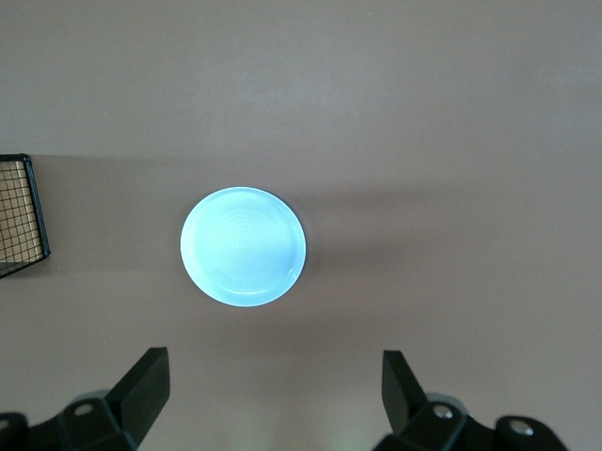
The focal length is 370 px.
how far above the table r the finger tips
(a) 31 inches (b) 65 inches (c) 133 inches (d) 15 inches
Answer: (d)
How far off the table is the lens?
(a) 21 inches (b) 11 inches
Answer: (a)
